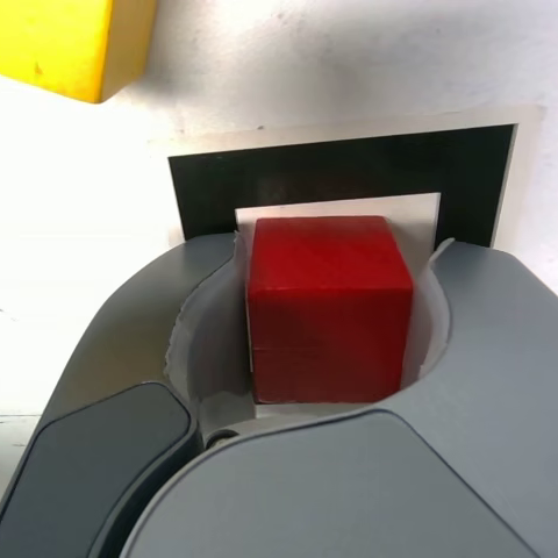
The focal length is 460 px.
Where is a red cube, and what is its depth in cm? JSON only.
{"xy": [329, 281], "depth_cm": 11.1}
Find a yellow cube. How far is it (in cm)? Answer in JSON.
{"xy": [78, 49], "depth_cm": 8.3}
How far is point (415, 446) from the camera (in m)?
0.057
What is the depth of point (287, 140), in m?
0.129
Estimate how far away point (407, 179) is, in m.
0.133
